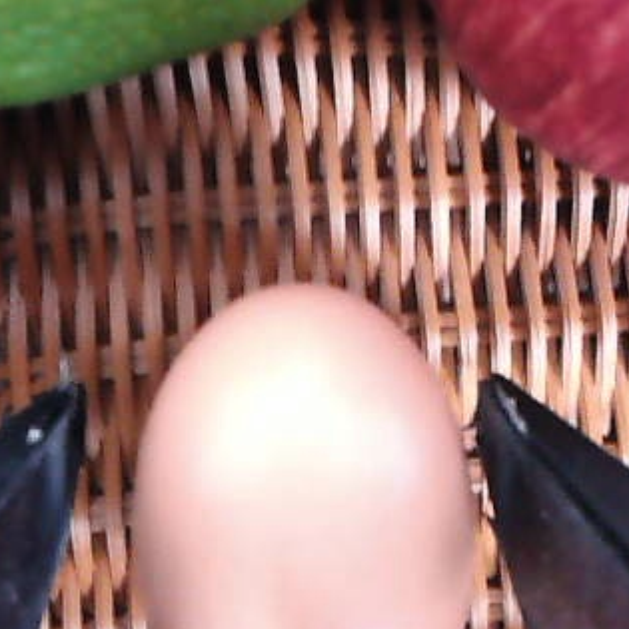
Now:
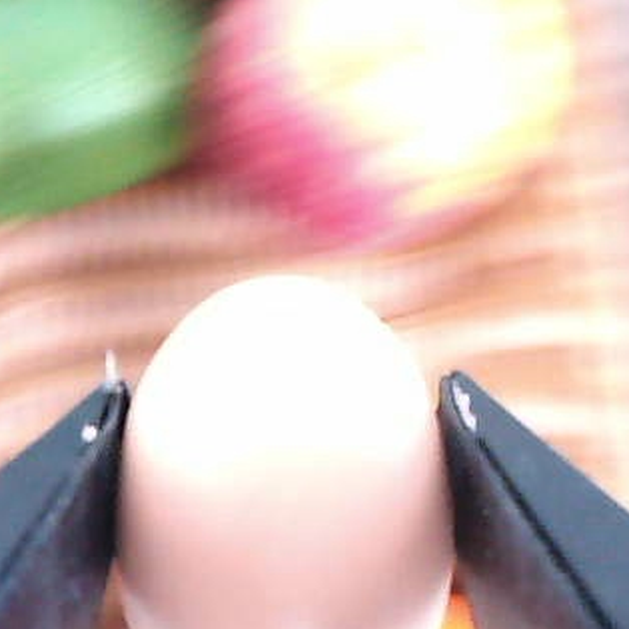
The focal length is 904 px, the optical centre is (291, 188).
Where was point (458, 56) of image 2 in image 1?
out of view
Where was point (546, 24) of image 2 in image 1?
out of view
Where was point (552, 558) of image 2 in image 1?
on the gripper
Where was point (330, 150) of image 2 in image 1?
out of view
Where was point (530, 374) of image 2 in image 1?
out of view
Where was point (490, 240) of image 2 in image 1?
out of view
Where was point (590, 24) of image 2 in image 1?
out of view
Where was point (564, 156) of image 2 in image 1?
out of view
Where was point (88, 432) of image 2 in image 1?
on the gripper
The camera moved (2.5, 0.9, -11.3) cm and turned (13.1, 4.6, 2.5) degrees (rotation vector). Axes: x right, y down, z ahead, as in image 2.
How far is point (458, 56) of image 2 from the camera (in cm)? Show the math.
Same point in image 1: out of view, so can't triangulate
Depth: about 18.8 cm
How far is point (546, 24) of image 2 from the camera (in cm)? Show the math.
Same point in image 1: out of view, so can't triangulate
Depth: about 21.3 cm
